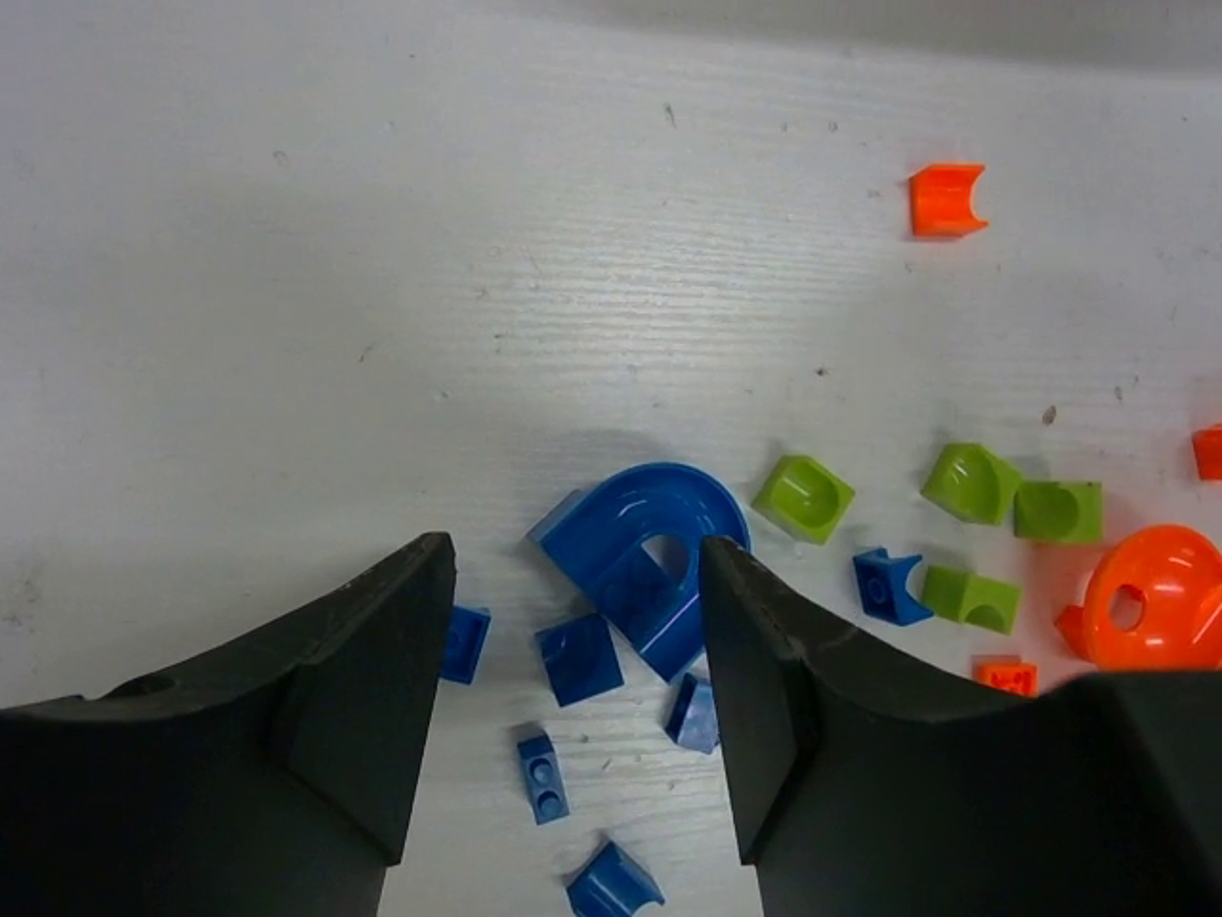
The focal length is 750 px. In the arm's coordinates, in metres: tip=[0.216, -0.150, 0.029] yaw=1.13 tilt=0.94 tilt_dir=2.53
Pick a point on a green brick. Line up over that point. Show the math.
Green brick: pixel (804, 497)
Spot straight below the gripper: (576, 546)
Gap right in the picture ≈ 0.057 m
Gap up in the picture ≈ 0.010 m
Picture right, in the arm's axes = (cos(yaw), sin(yaw)) = (cos(1.13), sin(1.13)) = (0.427, 0.904)
Picture up, in the arm's axes = (-sin(yaw), cos(yaw)) = (-0.904, 0.427)
Move = gap right × picture right + gap up × picture up = 0.057 × (0.427, 0.904) + 0.010 × (-0.904, 0.427) = (0.015, 0.056) m
New position = tip + move = (0.216, -0.150) + (0.015, 0.056) = (0.231, -0.094) m
Distance to move = √(0.015² + 0.056²) = 0.058 m
Lined up before the move (within 0.02 m)? 0.058 ≥ 0.02, so no
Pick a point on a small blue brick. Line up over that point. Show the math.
Small blue brick: pixel (541, 768)
Spot straight below the gripper: (576, 546)
Gap right in the picture ≈ -0.007 m
Gap up in the picture ≈ -0.050 m
Picture right, in the arm's axes = (cos(yaw), sin(yaw)) = (cos(1.13), sin(1.13)) = (0.427, 0.904)
Picture up, in the arm's axes = (-sin(yaw), cos(yaw)) = (-0.904, 0.427)
Move = gap right × picture right + gap up × picture up = -0.007 × (0.427, 0.904) + (-0.050) × (-0.904, 0.427) = (0.042, -0.028) m
New position = tip + move = (0.216, -0.150) + (0.042, -0.028) = (0.258, -0.178) m
Distance to move = √(0.042² + (-0.028)²) = 0.050 m
Lined up before the move (within 0.02 m)? 0.050 ≥ 0.02, so no
